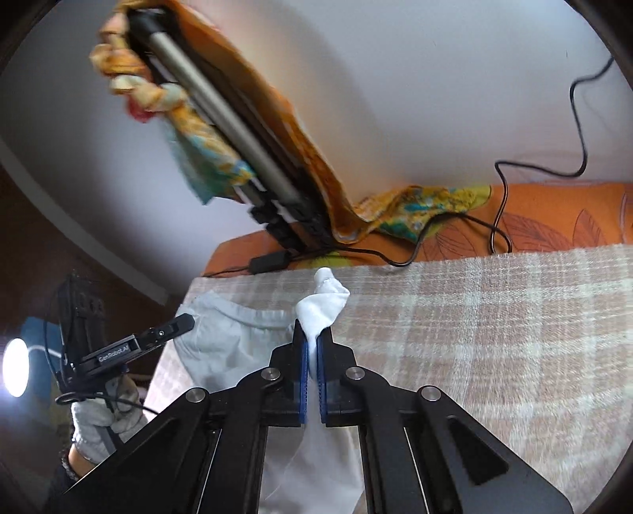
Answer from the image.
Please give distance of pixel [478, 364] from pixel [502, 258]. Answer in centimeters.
about 7.8 cm
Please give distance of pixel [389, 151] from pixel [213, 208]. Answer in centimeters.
about 28.8 cm
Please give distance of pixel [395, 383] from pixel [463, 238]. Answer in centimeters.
about 12.5 cm
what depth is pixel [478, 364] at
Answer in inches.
about 4.5 in
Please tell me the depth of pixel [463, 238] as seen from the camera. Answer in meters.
about 0.171 m
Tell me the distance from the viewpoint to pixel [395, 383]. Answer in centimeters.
about 14.0 cm
